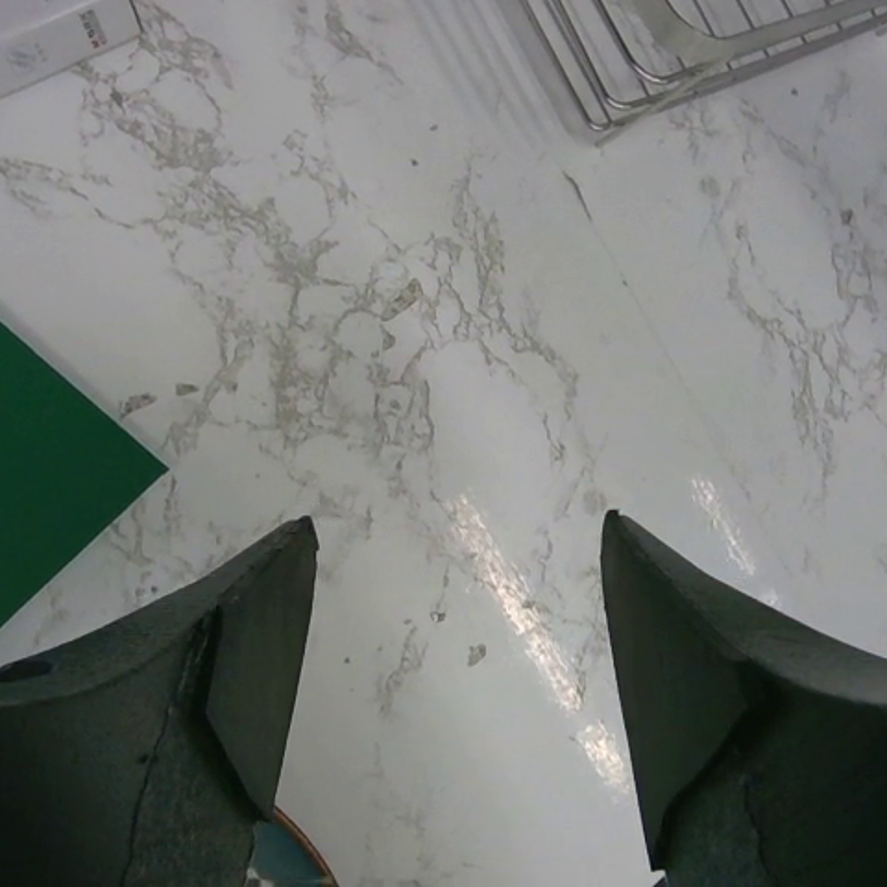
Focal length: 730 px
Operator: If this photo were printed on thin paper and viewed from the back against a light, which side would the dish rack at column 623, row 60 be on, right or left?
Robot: left
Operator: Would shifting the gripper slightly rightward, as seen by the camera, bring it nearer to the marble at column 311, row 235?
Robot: no
